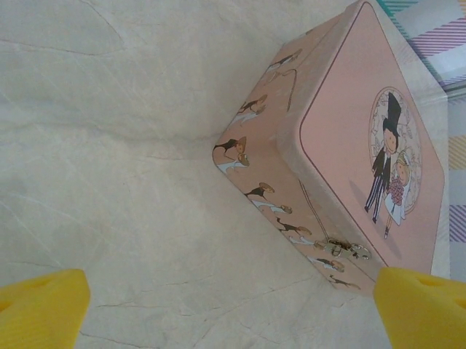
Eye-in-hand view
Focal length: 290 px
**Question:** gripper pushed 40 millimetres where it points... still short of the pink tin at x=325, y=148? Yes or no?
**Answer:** yes

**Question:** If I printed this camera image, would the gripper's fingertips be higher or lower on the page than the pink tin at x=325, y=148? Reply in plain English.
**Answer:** In the camera image, the gripper's fingertips appear lower than the pink tin at x=325, y=148.

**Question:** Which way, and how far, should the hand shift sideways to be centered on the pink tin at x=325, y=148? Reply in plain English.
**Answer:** The off-center distance of the pink tin at x=325, y=148 from the gripper centerline is 6.2 centimetres to the right.

